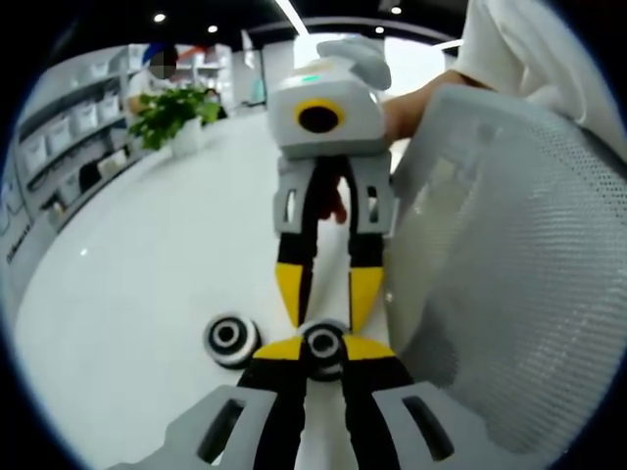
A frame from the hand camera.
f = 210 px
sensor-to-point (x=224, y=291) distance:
6.9 inches
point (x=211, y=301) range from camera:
6.6 inches
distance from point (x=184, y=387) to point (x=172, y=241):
7.8 inches
